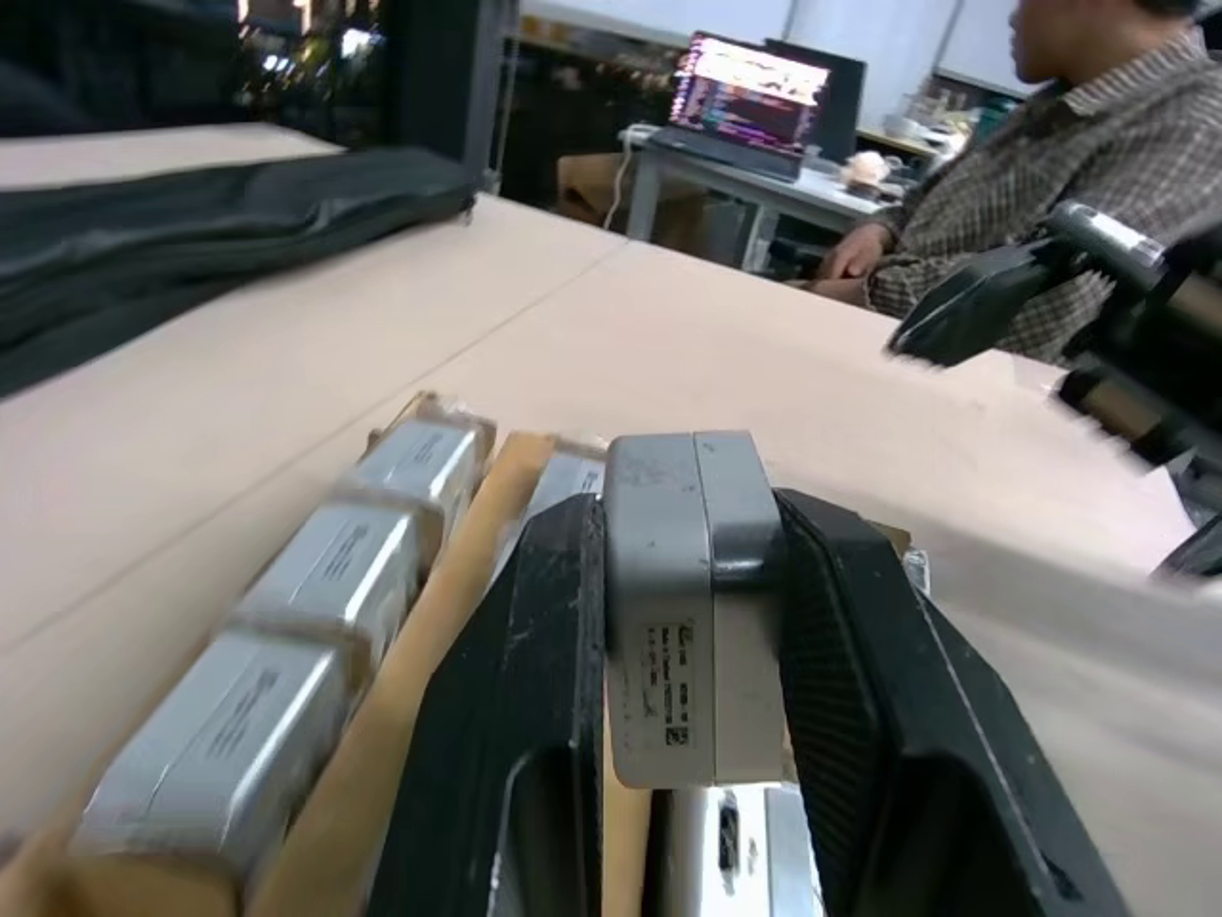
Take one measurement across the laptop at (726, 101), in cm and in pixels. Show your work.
Physical span ≈ 28.5 cm
Endpoints: (678, 87), (811, 128)
Span in pixels = √((811 − 678)² + (128 − 87)²) = 139 px
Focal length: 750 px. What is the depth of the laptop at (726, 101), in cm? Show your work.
Depth = focal length × physical span / span in pixels = 750 × 28.5 / 139 = 153.8 cm
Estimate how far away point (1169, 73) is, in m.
0.826
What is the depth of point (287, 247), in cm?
41.0
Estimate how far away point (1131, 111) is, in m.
0.823
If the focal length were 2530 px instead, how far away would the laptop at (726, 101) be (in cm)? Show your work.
Depth = focal length × physical span / span in pixels = 2530 × 28.5 / 139 = 518.7 cm
